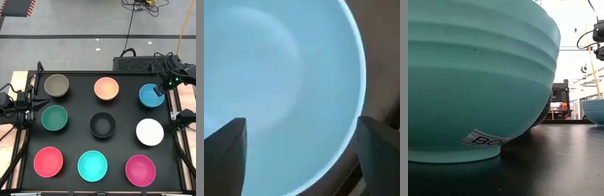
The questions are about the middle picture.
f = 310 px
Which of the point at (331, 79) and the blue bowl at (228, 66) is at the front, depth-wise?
Going with the point at (331, 79).
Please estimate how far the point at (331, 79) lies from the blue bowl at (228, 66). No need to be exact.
Close to 8cm.
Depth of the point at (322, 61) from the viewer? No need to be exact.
It's roughly 21cm from the lens.
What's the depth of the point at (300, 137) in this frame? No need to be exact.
About 20cm from the camera.
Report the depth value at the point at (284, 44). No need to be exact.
The depth is 23cm.
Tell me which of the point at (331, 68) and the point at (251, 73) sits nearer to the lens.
The nearer one is the point at (331, 68).
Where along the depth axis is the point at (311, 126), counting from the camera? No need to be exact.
About 20cm.
